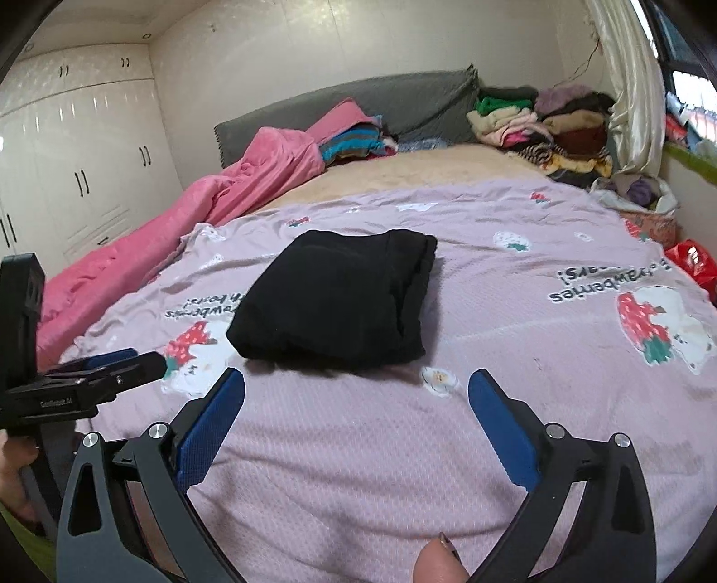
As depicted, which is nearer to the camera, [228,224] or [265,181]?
[228,224]

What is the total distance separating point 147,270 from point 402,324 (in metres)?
0.77

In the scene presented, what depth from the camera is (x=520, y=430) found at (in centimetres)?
6.4

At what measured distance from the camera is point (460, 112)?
5.287 feet

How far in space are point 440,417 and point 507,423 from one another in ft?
0.40

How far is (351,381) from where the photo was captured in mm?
236

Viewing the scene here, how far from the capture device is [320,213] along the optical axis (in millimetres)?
707

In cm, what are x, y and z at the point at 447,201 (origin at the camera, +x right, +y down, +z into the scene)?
(20.3, -20.4, 58.9)

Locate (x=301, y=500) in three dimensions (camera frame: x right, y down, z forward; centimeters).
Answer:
(-3.8, 14.3, 14.7)

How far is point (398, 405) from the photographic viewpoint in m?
0.20

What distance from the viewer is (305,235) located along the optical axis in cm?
41.9

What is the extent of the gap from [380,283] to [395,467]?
0.475ft

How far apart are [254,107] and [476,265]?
248.3cm

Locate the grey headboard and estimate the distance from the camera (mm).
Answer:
[404,102], 1666 mm

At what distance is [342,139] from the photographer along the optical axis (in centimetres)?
153.5

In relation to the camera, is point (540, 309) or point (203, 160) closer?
point (540, 309)

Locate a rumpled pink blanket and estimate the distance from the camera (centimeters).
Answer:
(177, 210), 78.0 centimeters

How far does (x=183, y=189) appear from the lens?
2.45 metres

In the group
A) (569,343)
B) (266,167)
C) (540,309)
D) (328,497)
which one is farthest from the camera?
(266,167)
